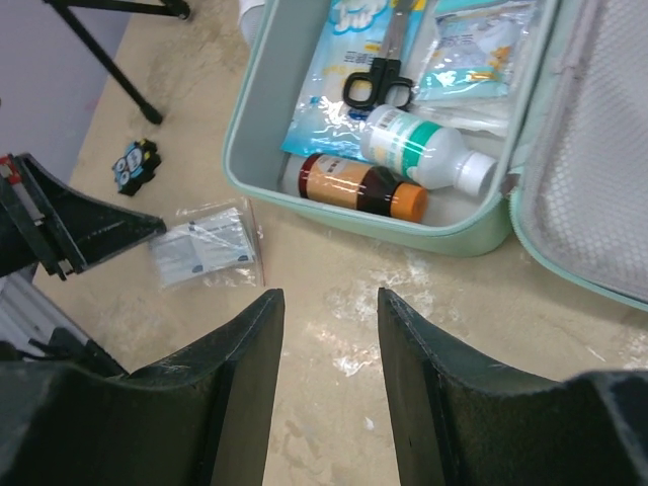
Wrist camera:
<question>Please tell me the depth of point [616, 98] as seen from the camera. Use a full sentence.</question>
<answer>Seen from the camera, point [616, 98] lies at a depth of 19.5 centimeters.</answer>
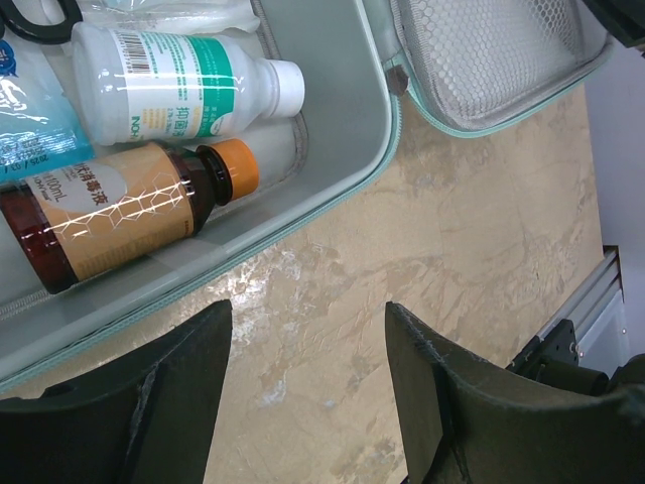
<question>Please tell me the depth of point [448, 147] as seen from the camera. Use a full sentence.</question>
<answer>Seen from the camera, point [448, 147] lies at a depth of 34.7 centimeters.</answer>
